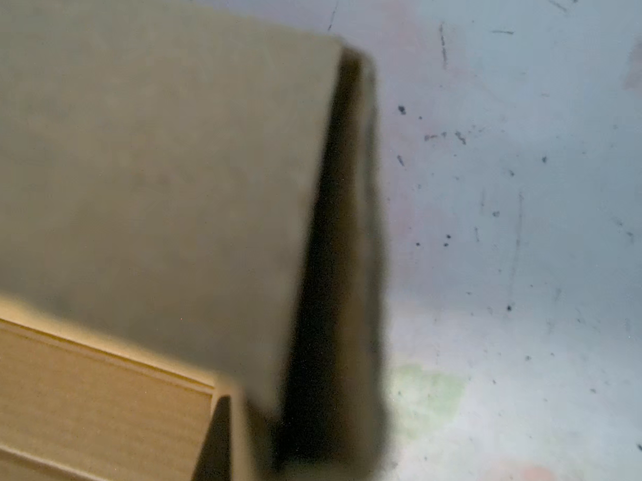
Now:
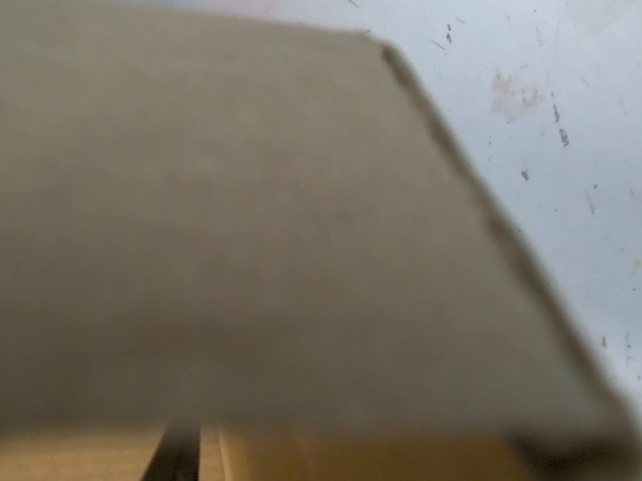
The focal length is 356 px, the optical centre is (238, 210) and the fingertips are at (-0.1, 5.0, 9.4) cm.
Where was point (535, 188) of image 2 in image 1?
out of view
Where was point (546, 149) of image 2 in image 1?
out of view
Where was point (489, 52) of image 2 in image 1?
[631, 14]
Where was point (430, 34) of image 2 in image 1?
out of view
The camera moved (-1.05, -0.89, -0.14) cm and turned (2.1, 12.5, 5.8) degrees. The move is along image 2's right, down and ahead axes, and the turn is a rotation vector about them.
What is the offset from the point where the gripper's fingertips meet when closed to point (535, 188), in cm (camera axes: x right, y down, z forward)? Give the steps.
Same point in image 1: out of view, so can't triangulate
Depth by eye ≈ 18.4 cm
Right of the camera = (x − centre x) × depth / focal length = (535 − 238) × 18.4 / 356 = 15.4 cm
Down from the camera = (y − centre y) × depth / focal length = (188 − 210) × 18.4 / 356 = -1.1 cm
From the fingertips = (right, down, depth) − fingertips = (15.4, -1.1, 18.4) − (-0.1, 5.0, 9.4) = (15.5, -6.1, 9.0) cm
Would the fingertips close on that exact spot? no
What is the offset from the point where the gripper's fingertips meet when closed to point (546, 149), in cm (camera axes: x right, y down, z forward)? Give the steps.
Same point in image 1: out of view, so can't triangulate
Depth by eye ≈ 18.7 cm
Right of the camera = (x − centre x) × depth / focal length = (546 − 238) × 18.7 / 356 = 16.2 cm
Down from the camera = (y − centre y) × depth / focal length = (149 − 210) × 18.7 / 356 = -3.2 cm
From the fingertips = (right, down, depth) − fingertips = (16.2, -3.2, 18.7) − (-0.1, 5.0, 9.4) = (16.3, -8.2, 9.3) cm
Would the fingertips close on that exact spot? no
